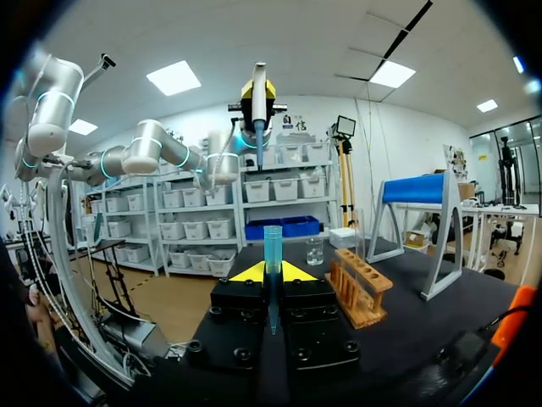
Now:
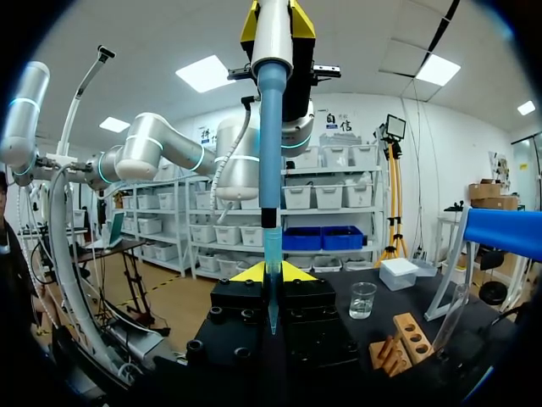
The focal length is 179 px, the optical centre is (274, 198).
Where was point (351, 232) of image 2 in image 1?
[308, 221]
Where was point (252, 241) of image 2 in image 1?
[219, 234]
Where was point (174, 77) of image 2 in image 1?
[145, 80]
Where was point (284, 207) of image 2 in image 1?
[246, 201]
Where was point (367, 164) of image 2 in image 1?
[320, 159]
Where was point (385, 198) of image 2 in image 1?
[338, 189]
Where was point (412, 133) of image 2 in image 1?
[363, 130]
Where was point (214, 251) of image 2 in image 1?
[184, 247]
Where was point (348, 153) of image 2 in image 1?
[302, 151]
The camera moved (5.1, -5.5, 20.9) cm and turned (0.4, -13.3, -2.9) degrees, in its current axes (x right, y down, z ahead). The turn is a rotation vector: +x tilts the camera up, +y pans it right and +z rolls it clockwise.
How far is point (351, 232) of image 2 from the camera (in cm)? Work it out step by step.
In image 1: (308, 221)
Lens distortion: too large to triangulate
Depth by eye: about 199.1 cm
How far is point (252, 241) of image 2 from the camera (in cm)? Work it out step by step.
In image 1: (219, 234)
Lens distortion: small
With the camera's turn undone = (219, 234) rotated by (-0.4, 13.3, 2.9) degrees = (260, 232)
Parallax in y = 232 - 241 = -9 px, too small to triangulate
Depth by eye: about 197.3 cm
